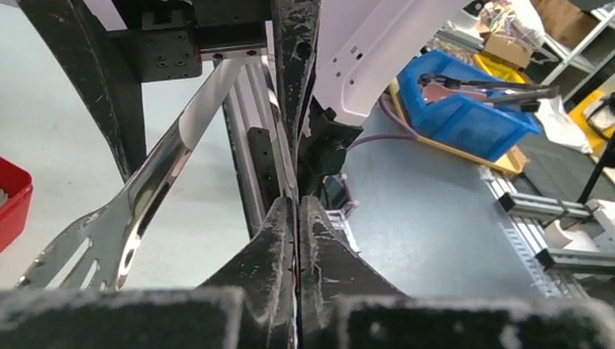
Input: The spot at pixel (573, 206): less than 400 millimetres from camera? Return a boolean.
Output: false
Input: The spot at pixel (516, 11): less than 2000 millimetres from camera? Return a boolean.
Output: false
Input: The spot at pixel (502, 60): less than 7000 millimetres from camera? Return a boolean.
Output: true
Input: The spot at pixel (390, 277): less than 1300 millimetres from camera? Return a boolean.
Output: true
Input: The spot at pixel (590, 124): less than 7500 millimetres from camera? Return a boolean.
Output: true
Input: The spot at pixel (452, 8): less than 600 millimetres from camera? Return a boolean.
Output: true
